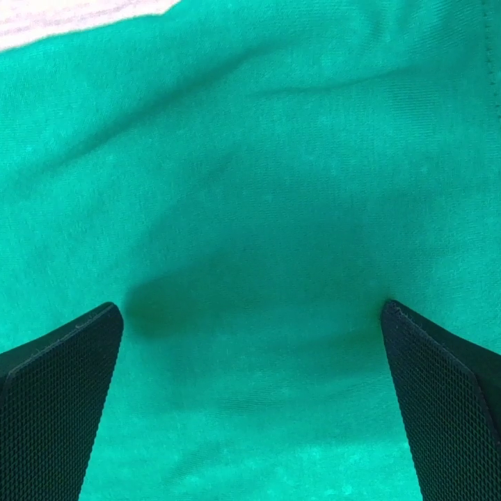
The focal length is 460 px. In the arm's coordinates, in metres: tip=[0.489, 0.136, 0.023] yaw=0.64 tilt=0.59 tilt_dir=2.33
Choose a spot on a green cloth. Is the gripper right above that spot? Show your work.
Green cloth: at (250, 165)
Spot straight below the gripper: (252, 308)
Gap right in the picture ≈ 0.001 m
Gap up in the picture ≈ 0.048 m
Picture right, in the arm's axes = (cos(yaw), sin(yaw)) = (cos(0.64), sin(0.64)) = (0.802, 0.597)
Picture up, in the arm's axes = (-sin(yaw), cos(yaw)) = (-0.597, 0.802)
Move = gap right × picture right + gap up × picture up = 0.001 × (0.802, 0.597) + 0.048 × (-0.597, 0.802) = (-0.028, 0.039) m
Target = tip + move = (0.489, 0.136) + (-0.028, 0.039) = (0.461, 0.175) m
Distance to move = √((-0.028)² + 0.039²) = 0.048 m
Lined up (within 0.02 m)? 0.048 ≥ 0.02, so no
